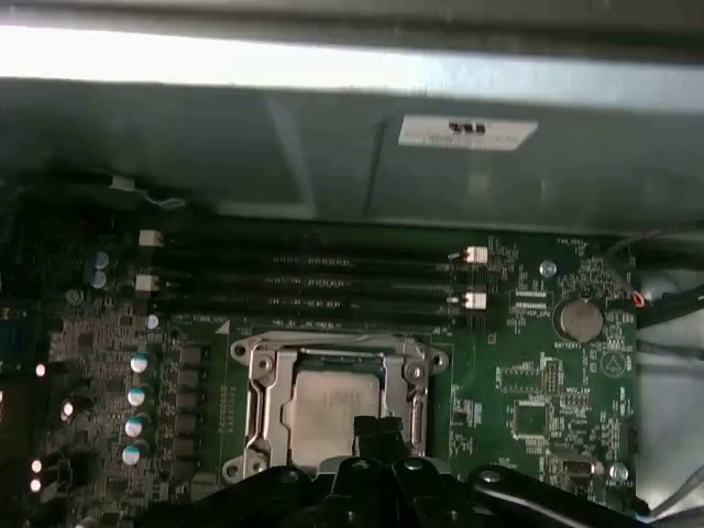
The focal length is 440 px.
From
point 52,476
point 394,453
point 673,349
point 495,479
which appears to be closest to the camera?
point 495,479

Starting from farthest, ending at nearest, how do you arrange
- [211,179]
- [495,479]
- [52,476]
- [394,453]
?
[52,476]
[211,179]
[394,453]
[495,479]

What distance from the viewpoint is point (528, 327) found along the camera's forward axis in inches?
8.23

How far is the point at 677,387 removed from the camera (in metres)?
0.22

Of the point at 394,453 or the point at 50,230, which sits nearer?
the point at 394,453

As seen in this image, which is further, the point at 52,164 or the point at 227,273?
the point at 227,273

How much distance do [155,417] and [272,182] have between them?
4.99 inches

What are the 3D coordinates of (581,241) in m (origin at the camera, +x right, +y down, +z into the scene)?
(0.114, -0.013, 0.213)

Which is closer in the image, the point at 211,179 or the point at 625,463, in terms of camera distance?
the point at 211,179

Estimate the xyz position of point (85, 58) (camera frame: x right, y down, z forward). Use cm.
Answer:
(-3.9, -3.1, 6.4)

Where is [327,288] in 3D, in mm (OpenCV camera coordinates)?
(-11, 9, 208)

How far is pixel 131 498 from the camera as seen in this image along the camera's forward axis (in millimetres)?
201

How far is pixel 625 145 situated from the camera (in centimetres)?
10.6

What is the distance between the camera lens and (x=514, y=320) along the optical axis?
209mm

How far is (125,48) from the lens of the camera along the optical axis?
63mm

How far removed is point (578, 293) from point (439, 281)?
0.07 metres

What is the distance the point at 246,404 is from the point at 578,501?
14.6 cm

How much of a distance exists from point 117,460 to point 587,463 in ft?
0.70

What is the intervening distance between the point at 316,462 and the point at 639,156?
169 mm

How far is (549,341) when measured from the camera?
208mm

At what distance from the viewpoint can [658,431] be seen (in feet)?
0.72

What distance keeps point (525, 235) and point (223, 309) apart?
0.15 meters

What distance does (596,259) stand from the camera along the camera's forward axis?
0.695 ft
